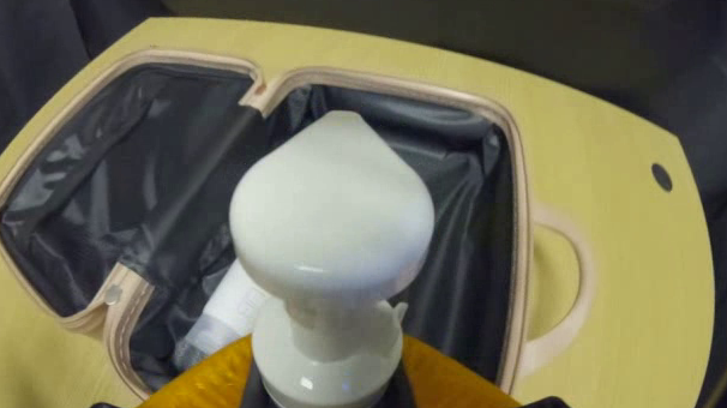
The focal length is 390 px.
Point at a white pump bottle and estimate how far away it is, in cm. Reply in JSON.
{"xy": [329, 222], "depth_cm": 7.0}
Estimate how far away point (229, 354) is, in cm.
12.1
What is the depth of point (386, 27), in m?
0.551
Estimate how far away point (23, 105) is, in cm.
58.9
